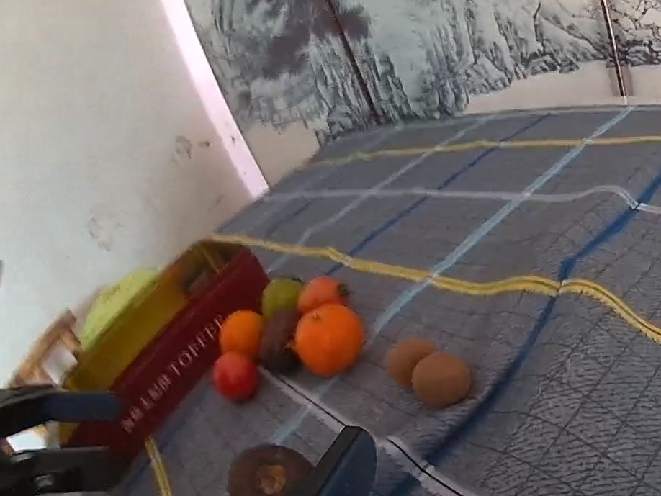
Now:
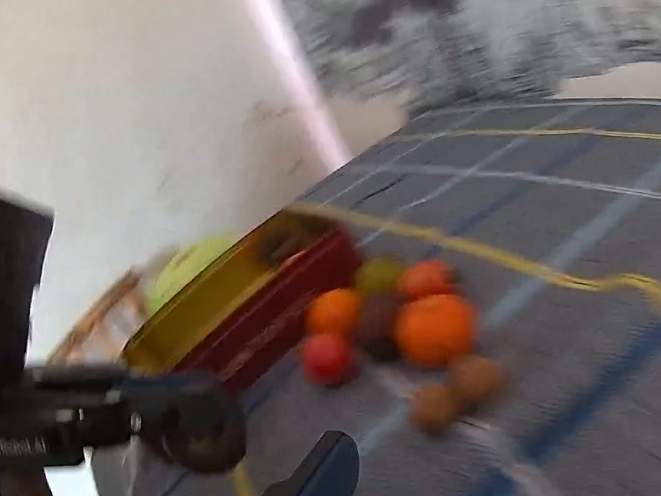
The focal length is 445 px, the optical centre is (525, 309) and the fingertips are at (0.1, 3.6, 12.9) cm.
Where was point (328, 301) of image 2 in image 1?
[233, 322]
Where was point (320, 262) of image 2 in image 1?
[228, 287]
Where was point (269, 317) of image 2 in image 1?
[185, 343]
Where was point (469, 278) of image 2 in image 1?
[359, 290]
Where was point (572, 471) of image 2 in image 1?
[475, 467]
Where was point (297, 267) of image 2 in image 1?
[208, 293]
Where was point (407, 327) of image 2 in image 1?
[299, 340]
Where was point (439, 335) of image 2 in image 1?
[327, 344]
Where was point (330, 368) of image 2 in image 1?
[238, 385]
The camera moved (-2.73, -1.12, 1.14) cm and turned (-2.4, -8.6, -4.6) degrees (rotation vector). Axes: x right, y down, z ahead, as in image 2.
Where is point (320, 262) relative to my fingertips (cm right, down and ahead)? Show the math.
Same point in image 1: (228, 287)
Lens distortion: too large to triangulate
Depth ≈ 29.6 cm
Right of the camera ≈ -14.9 cm
Down from the camera ≈ -3.4 cm
From the fingertips = (right, down, depth) - fingertips = (-14.9, -3.4, 29.6) - (0.1, 3.6, 12.9) = (-15.0, -7.0, 16.7) cm
Between the fingers? no
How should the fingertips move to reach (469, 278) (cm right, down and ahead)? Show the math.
Same point in image 1: (359, 290)
Lens distortion: too large to triangulate
Depth ≈ 29.3 cm
Right of the camera = (x - centre x) * depth / focal length = (469 - 525) * 29.3 / 445 = -3.7 cm
Down from the camera = (y - centre y) * depth / focal length = (278 - 309) * 29.3 / 445 = -2.0 cm
From the fingertips = (right, down, depth) - fingertips = (-3.7, -2.0, 29.3) - (0.1, 3.6, 12.9) = (-3.8, -5.6, 16.4) cm
Between the fingers? no
